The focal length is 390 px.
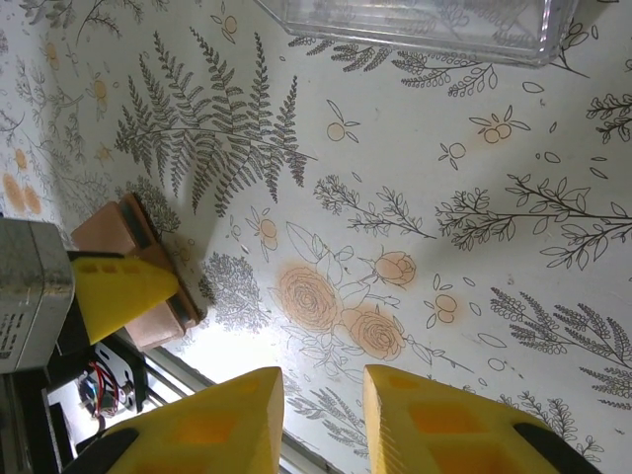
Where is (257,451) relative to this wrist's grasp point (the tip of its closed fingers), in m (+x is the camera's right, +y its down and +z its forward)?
(-0.011, -0.001, -0.032)

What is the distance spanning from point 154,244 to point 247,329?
89mm

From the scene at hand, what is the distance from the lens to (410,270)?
6.64 inches

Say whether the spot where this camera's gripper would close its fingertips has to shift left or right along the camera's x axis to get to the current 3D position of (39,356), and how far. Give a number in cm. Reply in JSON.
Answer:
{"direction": "left", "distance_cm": 12.3}

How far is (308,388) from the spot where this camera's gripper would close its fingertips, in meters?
0.150

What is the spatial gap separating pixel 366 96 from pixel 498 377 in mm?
129

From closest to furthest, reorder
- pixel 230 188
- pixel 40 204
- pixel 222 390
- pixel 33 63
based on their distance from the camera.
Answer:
1. pixel 222 390
2. pixel 230 188
3. pixel 33 63
4. pixel 40 204

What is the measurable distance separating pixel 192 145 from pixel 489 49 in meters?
0.160

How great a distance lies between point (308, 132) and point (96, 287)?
0.493 ft

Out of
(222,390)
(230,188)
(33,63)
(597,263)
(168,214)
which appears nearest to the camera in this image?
(222,390)

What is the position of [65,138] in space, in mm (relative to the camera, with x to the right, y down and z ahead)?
(-197, -76, 297)

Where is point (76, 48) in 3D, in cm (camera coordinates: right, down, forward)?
(-16.0, -12.4, 25.2)

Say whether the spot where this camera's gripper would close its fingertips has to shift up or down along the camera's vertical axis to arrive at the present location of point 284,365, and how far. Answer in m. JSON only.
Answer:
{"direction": "down", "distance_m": 0.044}

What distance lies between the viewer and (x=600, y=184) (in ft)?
0.398

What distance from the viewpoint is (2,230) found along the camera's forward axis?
136 mm

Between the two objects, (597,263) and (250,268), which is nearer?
(597,263)

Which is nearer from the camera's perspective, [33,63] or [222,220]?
[222,220]

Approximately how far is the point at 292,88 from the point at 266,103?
1.7cm

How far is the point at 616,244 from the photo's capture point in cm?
12.4

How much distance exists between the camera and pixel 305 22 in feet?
0.518

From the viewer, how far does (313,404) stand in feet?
0.770

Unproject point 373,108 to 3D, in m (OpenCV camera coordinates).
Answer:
(0.022, -0.052, 0.155)

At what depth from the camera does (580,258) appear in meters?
0.131

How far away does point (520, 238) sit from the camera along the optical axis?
14.0 cm

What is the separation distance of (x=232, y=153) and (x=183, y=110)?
4.1 centimetres

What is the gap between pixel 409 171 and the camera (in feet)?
0.508

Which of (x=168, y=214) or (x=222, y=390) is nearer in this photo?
(x=222, y=390)
